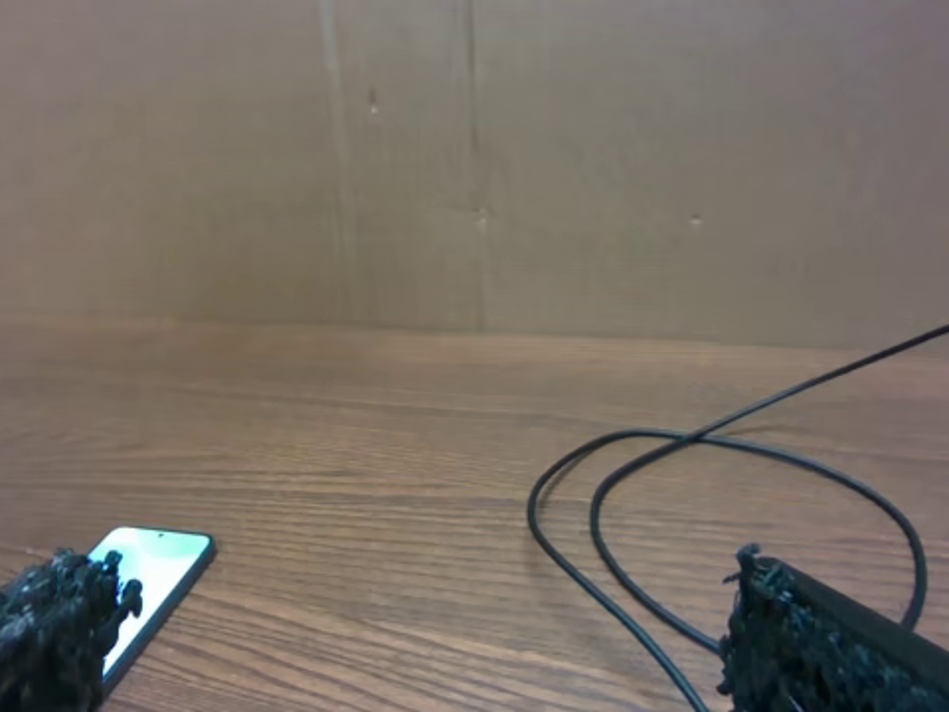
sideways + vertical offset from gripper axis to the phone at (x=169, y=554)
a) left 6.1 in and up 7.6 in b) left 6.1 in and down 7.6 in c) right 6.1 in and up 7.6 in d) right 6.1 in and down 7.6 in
b)
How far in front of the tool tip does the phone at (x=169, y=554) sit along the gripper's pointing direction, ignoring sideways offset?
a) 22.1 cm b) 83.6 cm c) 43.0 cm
a)
